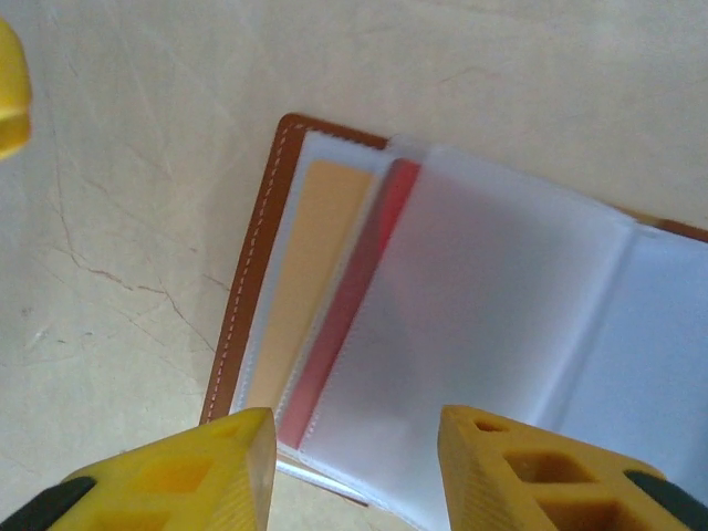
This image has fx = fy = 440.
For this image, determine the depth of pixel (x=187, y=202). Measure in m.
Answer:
0.134 m
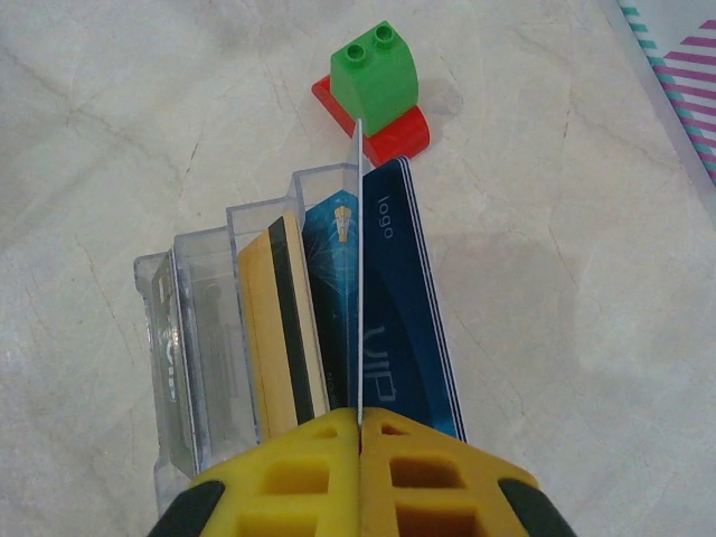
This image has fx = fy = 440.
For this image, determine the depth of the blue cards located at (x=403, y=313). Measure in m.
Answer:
0.115 m
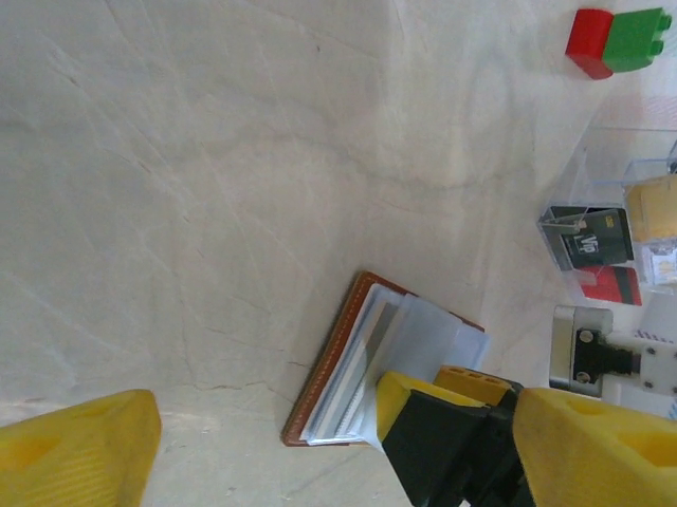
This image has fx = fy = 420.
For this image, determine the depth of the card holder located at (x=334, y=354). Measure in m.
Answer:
0.223 m
